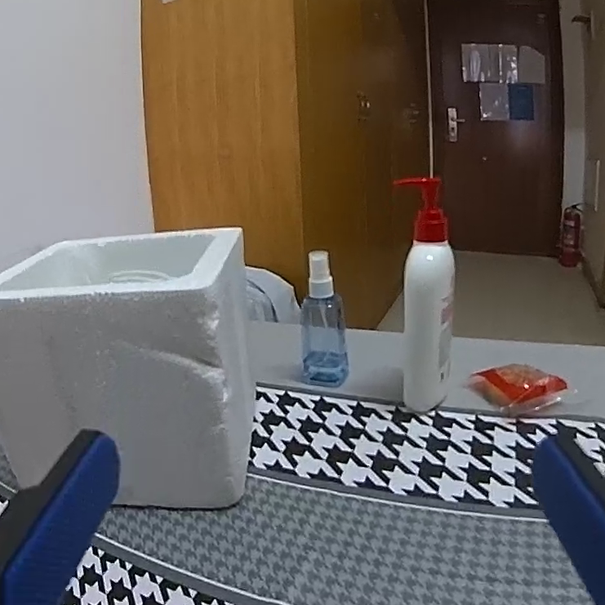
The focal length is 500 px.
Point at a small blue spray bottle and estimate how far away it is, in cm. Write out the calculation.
Pixel: (325, 360)
Endpoints: (321, 250), (326, 385)
Apparent size = sqrt((326 - 321)^2 + (385 - 250)^2) = 135 px
Physical size: about 13.3 cm
Depth = focal length * physical size / apparent size = 500 * 13.3 / 135 = 49.3 cm
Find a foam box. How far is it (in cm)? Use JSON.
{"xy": [121, 338], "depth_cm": 27.4}
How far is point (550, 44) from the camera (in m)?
3.157
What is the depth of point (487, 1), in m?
3.222
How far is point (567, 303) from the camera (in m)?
2.701
